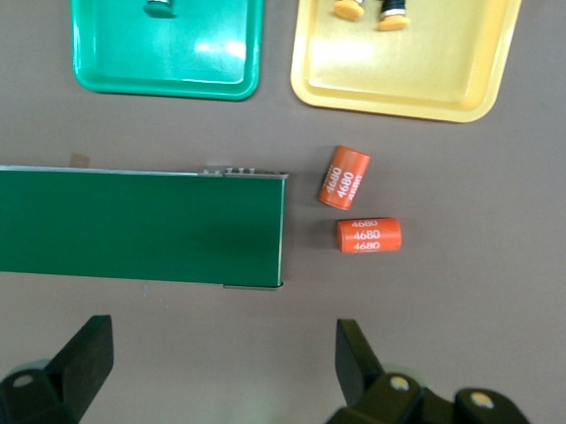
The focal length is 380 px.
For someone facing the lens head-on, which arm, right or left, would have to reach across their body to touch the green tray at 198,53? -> left
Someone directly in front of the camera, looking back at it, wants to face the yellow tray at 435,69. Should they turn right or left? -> left
